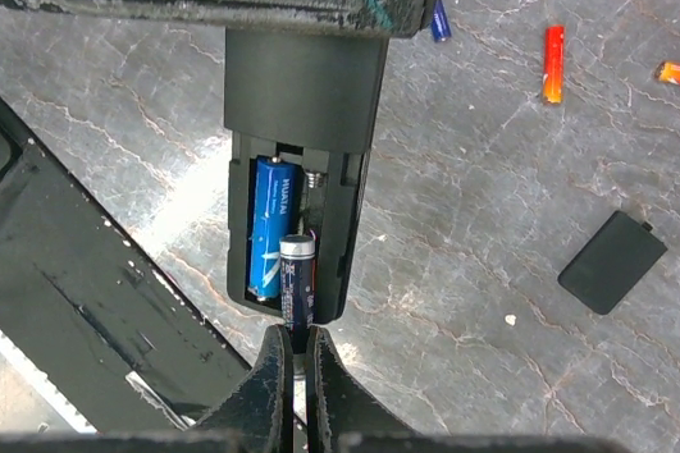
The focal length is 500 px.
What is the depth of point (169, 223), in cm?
33.5
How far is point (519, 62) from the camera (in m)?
0.300
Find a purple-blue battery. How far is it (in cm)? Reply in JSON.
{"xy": [274, 173], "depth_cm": 13.1}
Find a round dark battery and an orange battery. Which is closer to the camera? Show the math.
Round dark battery: pixel (297, 248), depth ≈ 13.4 cm
Orange battery: pixel (553, 67), depth ≈ 29.0 cm
Compare the depths: 13.4 < 29.0
Closer: round dark battery
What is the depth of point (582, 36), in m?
0.295
